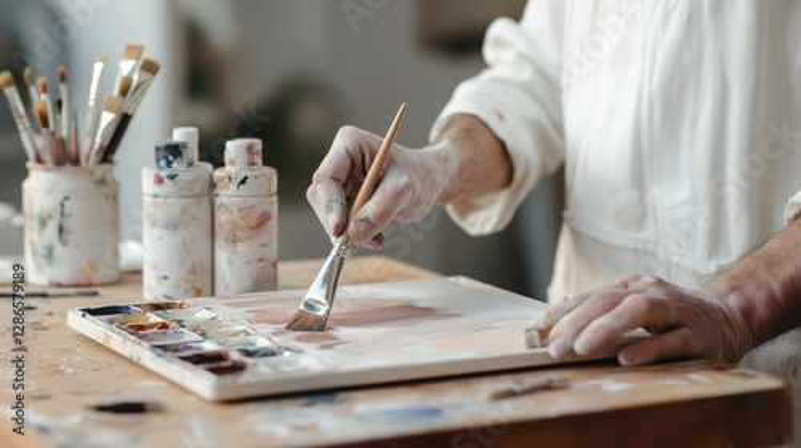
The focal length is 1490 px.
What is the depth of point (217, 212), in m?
1.36
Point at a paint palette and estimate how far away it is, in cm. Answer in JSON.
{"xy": [332, 354], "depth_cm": 109.7}
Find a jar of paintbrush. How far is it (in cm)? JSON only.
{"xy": [71, 224], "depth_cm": 143.0}
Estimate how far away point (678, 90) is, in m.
1.46
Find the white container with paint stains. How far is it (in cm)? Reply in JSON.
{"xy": [177, 224], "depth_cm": 135.6}
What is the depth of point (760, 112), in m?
1.39
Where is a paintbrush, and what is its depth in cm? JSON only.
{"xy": [340, 250], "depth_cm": 123.5}
